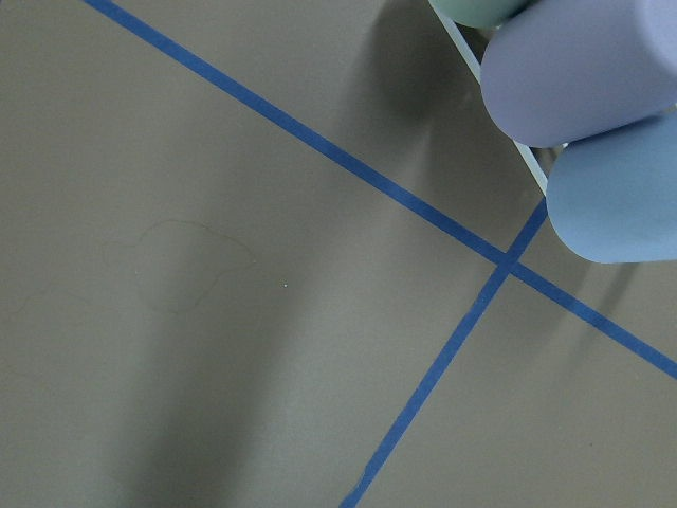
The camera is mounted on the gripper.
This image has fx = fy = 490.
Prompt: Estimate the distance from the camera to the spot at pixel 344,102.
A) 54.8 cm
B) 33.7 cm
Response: B

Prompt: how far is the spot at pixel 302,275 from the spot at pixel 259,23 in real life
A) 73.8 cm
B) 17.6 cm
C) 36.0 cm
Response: B

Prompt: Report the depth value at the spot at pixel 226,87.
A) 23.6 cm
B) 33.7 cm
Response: B

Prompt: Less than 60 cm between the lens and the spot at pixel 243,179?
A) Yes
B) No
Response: A

